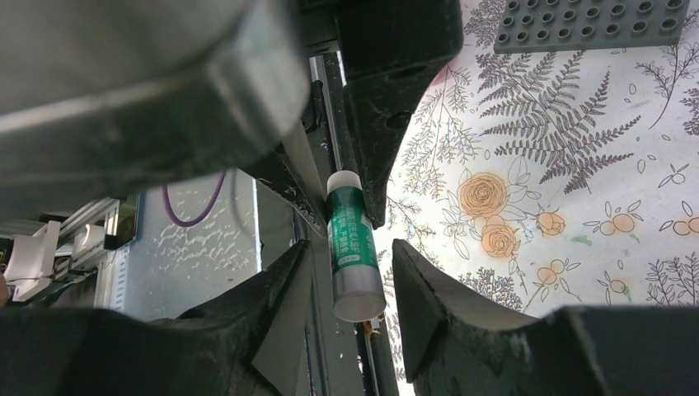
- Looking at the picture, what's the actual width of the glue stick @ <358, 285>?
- approximately 1.8cm
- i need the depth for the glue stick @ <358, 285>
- approximately 12.7cm
